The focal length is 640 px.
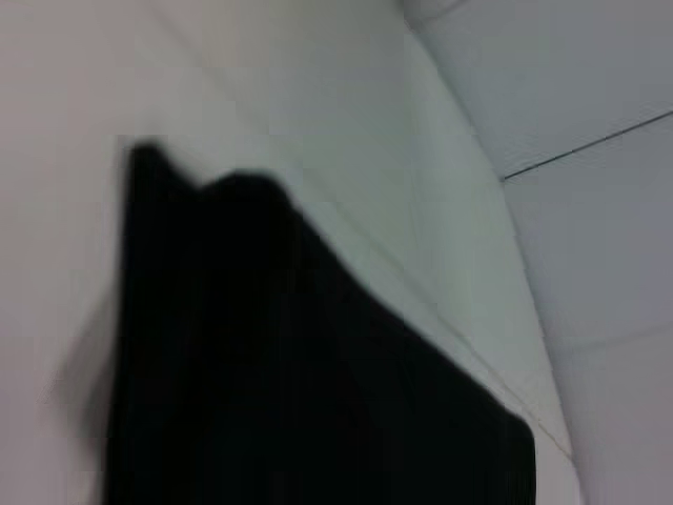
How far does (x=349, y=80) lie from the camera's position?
616 millimetres

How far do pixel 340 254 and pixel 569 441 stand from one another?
65.6 cm

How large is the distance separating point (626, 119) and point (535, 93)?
164mm

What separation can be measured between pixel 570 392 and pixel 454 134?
1.399 feet

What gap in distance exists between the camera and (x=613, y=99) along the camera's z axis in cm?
102.8

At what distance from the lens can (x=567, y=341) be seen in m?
0.998

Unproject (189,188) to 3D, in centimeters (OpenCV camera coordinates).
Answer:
(-6.7, -3.2, 30.7)

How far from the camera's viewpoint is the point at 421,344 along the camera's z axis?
48.0 centimetres

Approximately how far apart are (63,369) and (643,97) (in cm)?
103.9

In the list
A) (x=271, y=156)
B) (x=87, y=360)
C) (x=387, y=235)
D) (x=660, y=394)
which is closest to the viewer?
(x=87, y=360)

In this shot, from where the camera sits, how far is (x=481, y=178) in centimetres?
104.1

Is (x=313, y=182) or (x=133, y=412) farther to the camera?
(x=313, y=182)

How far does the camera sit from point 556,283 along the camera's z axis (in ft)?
3.431

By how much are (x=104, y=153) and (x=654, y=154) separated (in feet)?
3.294

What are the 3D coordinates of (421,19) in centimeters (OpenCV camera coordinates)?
(13.3, -34.3, 93.7)

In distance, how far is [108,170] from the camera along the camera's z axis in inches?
10.50

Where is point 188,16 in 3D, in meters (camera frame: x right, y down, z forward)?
(-0.082, -0.140, 0.376)

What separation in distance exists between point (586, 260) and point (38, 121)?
3.119 ft

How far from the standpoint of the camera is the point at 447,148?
2.950ft

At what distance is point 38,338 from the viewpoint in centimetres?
20.8

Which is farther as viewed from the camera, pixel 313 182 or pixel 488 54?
pixel 488 54

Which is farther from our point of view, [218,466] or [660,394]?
[660,394]

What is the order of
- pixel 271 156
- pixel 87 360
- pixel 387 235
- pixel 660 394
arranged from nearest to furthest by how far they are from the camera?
pixel 87 360 < pixel 271 156 < pixel 387 235 < pixel 660 394
